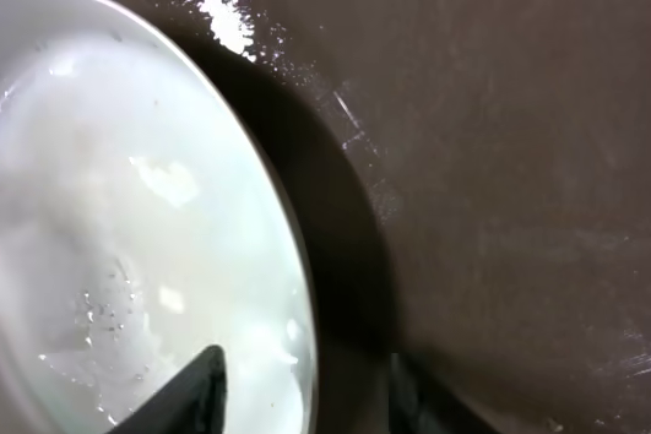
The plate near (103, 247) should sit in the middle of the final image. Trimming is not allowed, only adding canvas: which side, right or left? Left
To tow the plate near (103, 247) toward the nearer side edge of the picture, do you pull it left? Yes
